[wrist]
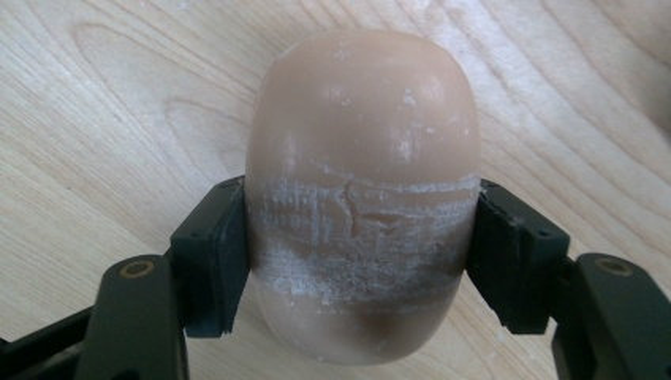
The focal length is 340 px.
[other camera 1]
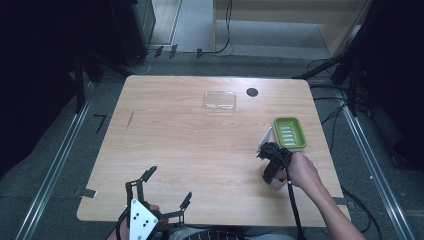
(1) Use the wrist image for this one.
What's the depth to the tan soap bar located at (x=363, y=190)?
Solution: approx. 6.5 cm
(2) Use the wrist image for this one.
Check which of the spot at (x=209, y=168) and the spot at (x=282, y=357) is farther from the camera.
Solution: the spot at (x=282, y=357)
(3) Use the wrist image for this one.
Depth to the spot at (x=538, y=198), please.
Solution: approx. 11.3 cm
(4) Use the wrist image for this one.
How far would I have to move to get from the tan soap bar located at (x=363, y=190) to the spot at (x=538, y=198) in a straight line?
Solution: approx. 7.8 cm
